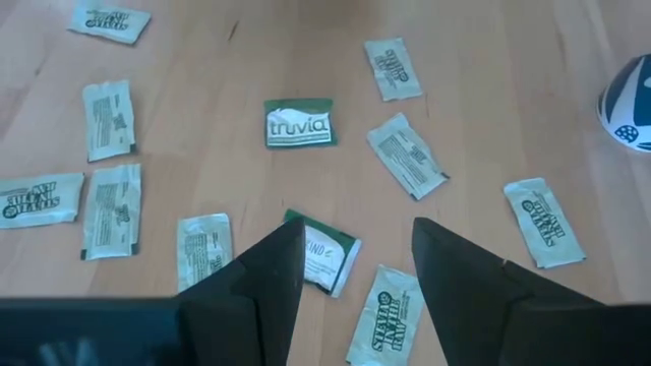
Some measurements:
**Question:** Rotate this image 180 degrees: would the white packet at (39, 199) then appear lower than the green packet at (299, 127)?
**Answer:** No.

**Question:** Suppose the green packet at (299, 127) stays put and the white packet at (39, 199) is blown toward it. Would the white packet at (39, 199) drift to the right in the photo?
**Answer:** Yes.

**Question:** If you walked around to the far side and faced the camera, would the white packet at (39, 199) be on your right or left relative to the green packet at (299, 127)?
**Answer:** Right.

